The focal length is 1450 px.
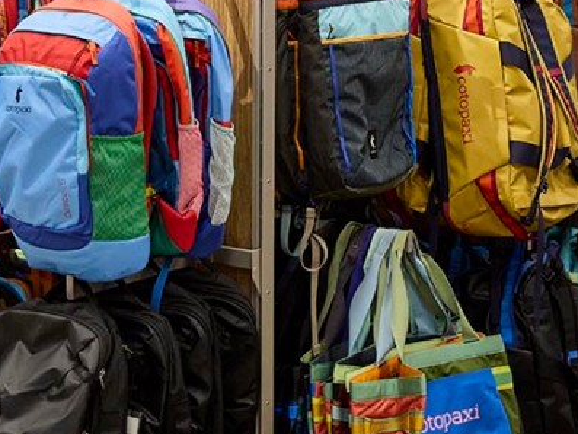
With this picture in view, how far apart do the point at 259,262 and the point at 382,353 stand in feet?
1.06

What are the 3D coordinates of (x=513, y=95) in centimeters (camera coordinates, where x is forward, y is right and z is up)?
(321, 49, 27)

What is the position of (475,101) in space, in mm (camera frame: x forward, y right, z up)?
(3202, 410, 255)

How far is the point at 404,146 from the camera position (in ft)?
10.3

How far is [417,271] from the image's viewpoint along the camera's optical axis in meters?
3.20

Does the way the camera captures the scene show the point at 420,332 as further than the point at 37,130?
Yes

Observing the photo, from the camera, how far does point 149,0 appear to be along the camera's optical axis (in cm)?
265

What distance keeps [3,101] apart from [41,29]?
0.46 ft

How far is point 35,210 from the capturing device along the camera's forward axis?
244cm

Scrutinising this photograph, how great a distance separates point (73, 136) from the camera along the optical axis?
240 cm

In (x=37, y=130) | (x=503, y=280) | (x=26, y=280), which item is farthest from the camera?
(x=503, y=280)

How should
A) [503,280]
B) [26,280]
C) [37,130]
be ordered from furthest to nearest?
[503,280]
[26,280]
[37,130]

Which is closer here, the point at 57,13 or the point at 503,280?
the point at 57,13

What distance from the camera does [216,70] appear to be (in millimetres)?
2716

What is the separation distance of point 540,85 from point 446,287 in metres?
0.50

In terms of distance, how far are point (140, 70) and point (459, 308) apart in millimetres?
1088

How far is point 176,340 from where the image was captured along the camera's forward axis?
2.75 m

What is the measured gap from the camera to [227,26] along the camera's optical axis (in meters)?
3.02

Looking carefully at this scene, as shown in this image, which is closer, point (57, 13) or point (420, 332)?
point (57, 13)

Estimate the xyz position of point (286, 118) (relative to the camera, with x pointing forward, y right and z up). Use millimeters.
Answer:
(3023, -6, 204)

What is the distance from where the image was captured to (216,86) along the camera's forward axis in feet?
8.93

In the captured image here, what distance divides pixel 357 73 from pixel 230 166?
399 millimetres

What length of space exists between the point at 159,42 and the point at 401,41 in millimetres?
681
